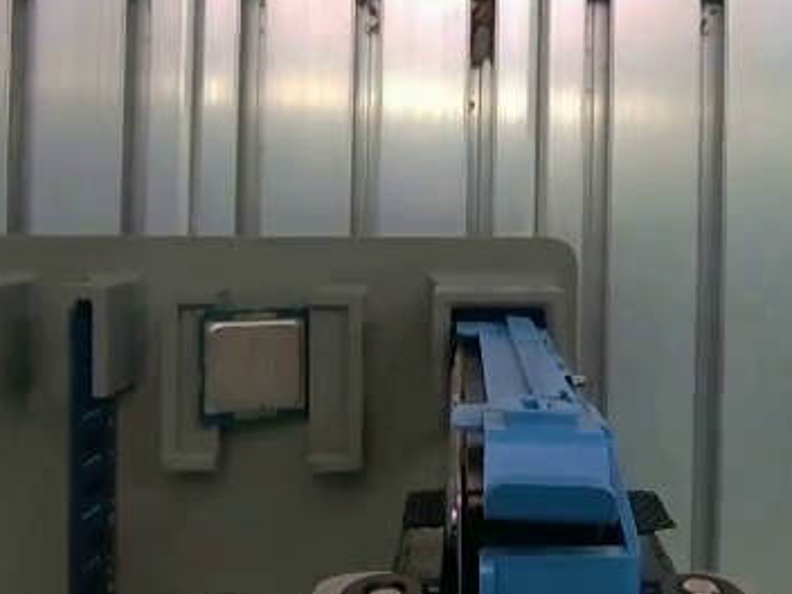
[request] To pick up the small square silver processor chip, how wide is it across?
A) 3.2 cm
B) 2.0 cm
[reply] A) 3.2 cm
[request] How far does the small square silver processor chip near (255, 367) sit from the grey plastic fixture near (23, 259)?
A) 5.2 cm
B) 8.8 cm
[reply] B) 8.8 cm
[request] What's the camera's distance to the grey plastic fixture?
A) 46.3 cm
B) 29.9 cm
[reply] B) 29.9 cm
